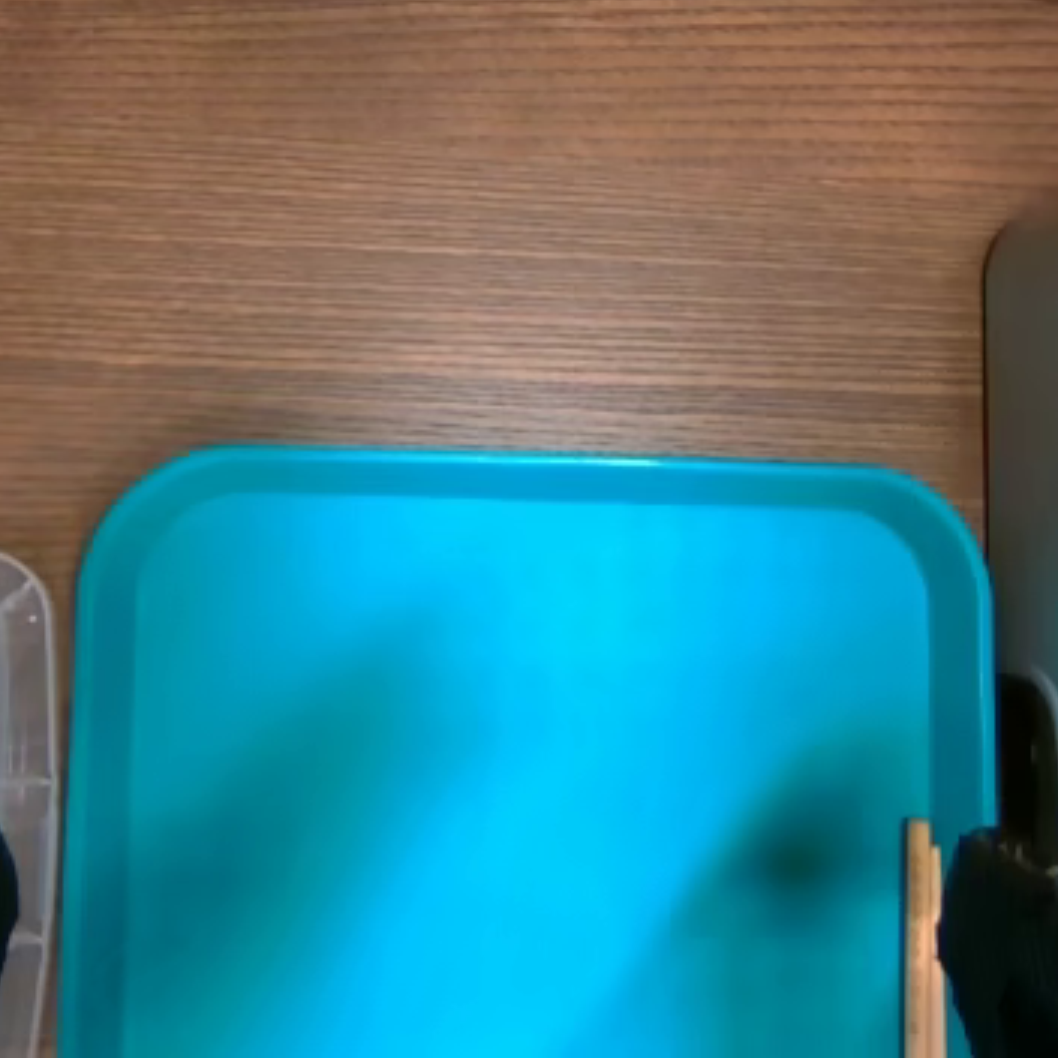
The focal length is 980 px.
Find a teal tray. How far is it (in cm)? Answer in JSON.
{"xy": [527, 716], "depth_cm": 32.3}
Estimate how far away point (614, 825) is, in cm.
32.4
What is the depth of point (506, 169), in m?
0.338
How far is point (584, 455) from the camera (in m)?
0.335
